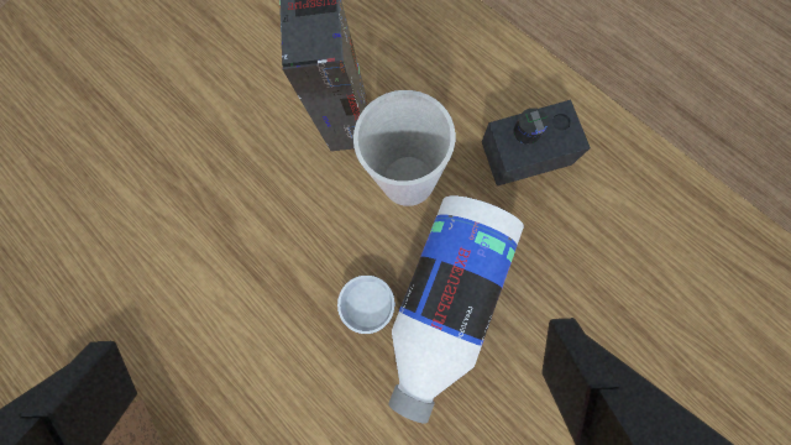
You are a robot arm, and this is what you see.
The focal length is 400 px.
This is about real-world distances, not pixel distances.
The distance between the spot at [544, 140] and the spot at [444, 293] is 5.7 inches.
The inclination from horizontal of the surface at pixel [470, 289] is 15°.
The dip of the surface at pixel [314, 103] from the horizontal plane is 90°.
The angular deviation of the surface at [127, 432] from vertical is 0°.
